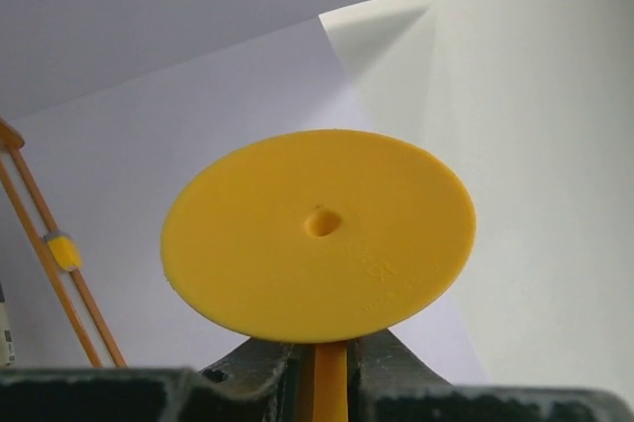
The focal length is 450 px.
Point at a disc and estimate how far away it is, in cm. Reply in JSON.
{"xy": [314, 237], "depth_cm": 10.4}
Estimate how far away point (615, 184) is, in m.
1.13
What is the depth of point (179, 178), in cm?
80.4
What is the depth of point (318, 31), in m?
0.93
